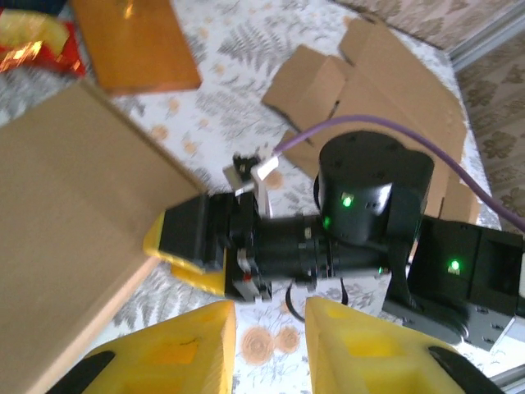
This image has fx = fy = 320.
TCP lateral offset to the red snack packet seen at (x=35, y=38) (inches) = 8.9 to the left
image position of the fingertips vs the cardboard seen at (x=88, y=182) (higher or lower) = lower
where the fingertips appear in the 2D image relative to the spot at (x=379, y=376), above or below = above
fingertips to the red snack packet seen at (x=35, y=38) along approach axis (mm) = 273
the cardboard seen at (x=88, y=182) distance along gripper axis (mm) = 174
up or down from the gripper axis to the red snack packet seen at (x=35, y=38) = up
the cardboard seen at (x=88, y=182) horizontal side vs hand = left
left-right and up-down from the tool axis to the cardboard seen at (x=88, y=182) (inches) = 5.9 to the left, 1.3 down
